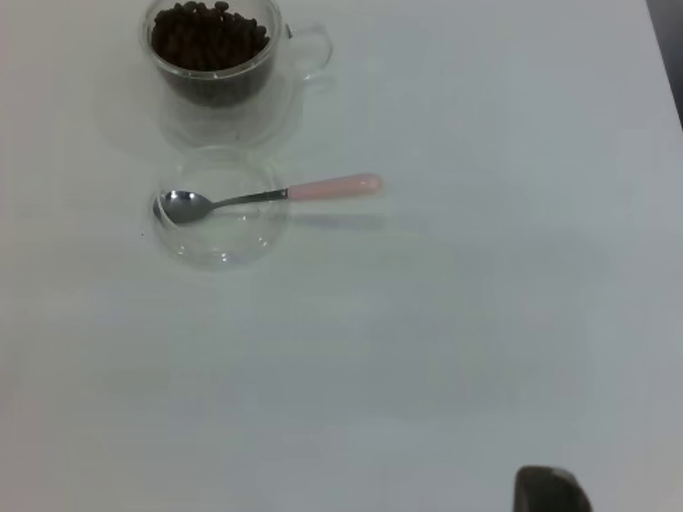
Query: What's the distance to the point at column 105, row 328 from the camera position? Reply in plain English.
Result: It's 51.1 centimetres away.
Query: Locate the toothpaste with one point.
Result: I can't find the toothpaste in this picture.
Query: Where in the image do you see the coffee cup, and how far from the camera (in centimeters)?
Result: column 218, row 61, 53.2 centimetres
